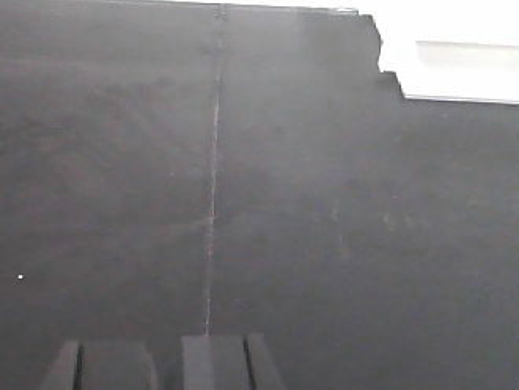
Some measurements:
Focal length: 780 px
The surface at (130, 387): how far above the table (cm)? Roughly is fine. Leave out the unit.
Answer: 17
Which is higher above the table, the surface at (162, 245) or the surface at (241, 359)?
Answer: surface at (241, 359)
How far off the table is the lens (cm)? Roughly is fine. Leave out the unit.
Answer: 24
